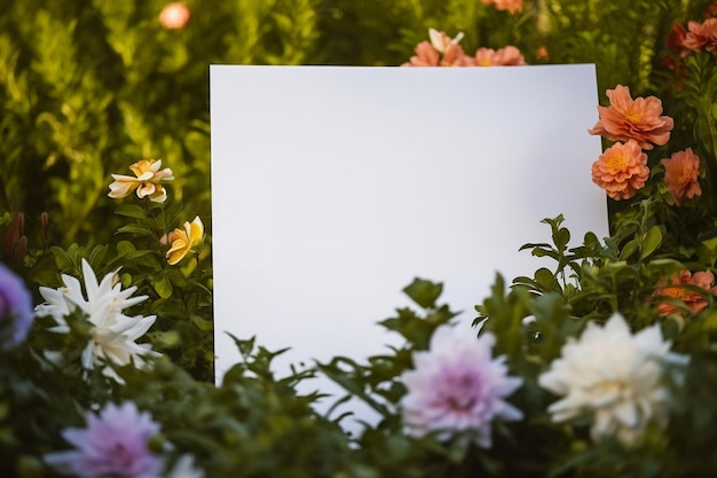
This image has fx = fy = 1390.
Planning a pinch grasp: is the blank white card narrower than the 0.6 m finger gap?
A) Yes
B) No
A
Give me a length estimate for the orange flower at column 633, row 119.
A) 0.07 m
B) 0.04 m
A
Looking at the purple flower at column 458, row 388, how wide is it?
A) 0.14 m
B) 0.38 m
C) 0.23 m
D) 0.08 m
D
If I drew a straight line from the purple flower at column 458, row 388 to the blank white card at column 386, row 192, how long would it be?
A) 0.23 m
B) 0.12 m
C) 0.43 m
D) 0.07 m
C
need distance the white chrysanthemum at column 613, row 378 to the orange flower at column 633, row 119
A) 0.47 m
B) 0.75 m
A
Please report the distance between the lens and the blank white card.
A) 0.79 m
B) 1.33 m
B
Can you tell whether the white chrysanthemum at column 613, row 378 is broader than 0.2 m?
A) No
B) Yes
A
